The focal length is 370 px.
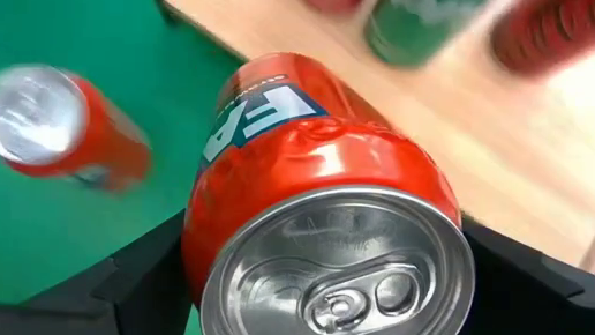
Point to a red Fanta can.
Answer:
(324,224)

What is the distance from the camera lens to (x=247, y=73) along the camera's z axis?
13.2 centimetres

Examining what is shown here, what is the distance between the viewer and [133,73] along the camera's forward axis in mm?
331

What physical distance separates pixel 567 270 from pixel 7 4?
17.33 inches

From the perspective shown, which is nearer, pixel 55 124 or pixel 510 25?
pixel 55 124

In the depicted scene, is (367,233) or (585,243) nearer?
(367,233)

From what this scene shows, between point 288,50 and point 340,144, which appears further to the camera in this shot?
point 288,50

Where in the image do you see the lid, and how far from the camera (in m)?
(341, 288), 0.073 m

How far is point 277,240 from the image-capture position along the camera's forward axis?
2.60 inches

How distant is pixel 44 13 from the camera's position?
33.1 centimetres

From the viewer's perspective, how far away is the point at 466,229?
0.088 meters

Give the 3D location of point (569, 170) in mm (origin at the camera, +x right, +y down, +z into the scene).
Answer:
(225, 2, 312)

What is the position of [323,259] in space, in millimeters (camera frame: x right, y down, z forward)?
(5, 17, 70)

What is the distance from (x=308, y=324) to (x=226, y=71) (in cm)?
29.8

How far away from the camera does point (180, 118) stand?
32.9cm

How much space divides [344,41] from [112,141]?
7.61 inches

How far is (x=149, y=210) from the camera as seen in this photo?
0.313m

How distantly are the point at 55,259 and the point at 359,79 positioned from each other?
28.8cm

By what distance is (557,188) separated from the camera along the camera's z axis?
12.15 inches
